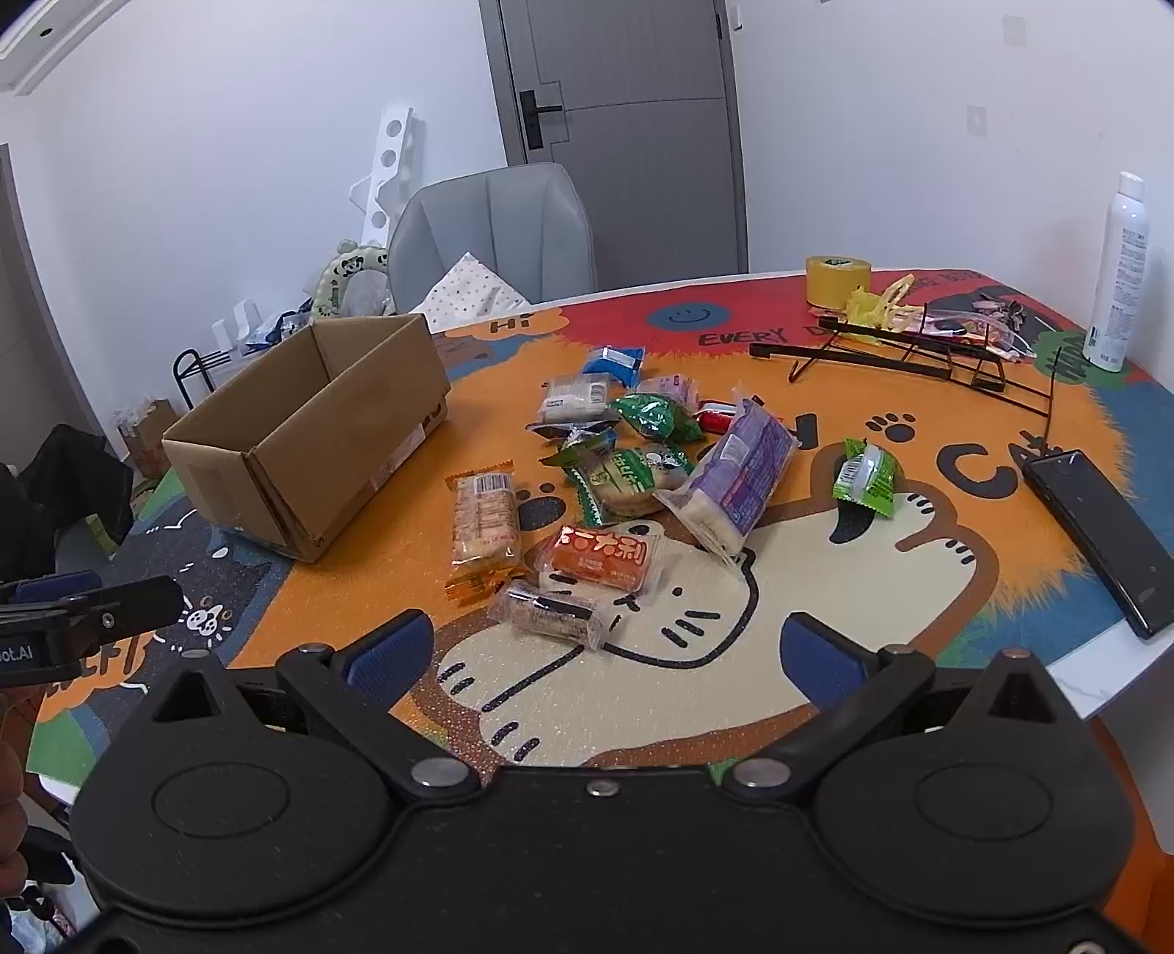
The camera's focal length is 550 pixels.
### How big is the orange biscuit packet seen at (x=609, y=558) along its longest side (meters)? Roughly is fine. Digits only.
0.06

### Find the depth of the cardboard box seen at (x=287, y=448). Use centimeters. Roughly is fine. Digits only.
32

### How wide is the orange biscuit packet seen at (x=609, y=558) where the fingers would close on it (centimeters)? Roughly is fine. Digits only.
3

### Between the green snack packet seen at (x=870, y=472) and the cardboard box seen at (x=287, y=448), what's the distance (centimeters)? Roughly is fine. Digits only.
37

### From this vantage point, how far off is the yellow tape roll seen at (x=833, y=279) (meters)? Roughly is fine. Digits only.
0.56

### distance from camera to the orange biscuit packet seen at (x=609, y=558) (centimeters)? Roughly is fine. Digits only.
30

